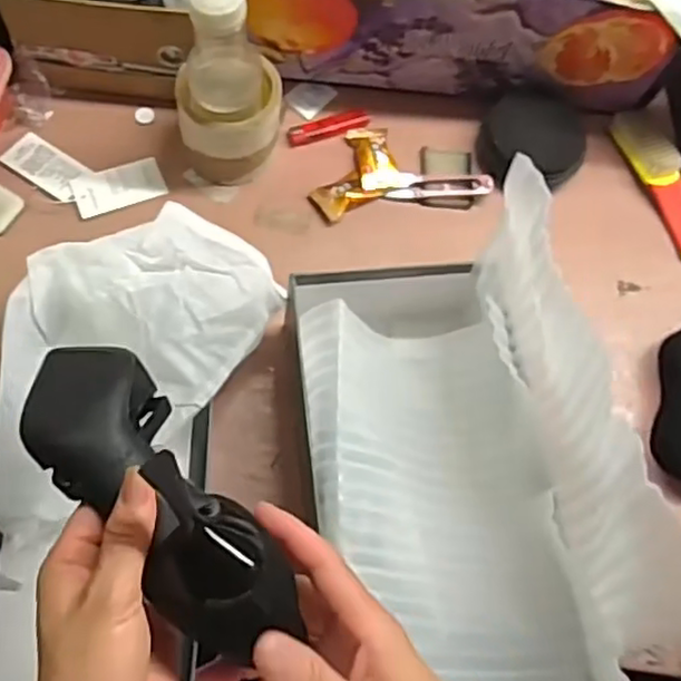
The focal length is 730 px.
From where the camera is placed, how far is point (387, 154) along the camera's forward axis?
0.672 meters

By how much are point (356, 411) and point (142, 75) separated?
37.6cm

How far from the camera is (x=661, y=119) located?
73.0cm

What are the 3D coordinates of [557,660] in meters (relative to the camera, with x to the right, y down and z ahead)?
(0.127, 0.191, 0.467)

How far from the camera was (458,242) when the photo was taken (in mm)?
665

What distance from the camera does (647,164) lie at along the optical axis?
690mm

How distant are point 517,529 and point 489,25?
1.324 ft

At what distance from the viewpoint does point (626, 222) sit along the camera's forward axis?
687mm

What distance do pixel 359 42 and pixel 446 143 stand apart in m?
0.123

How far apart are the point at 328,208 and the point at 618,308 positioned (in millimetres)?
264

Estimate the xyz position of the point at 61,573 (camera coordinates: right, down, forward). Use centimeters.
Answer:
(-12.8, 10.5, 32.6)

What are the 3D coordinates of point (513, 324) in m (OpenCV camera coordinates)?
(0.117, -0.012, 0.528)

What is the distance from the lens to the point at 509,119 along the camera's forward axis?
2.135 feet

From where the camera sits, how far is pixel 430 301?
636mm

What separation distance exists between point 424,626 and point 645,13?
492 millimetres

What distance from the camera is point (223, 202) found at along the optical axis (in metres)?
0.639

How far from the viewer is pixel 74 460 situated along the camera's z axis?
0.363 m

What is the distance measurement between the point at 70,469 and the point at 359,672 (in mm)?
168
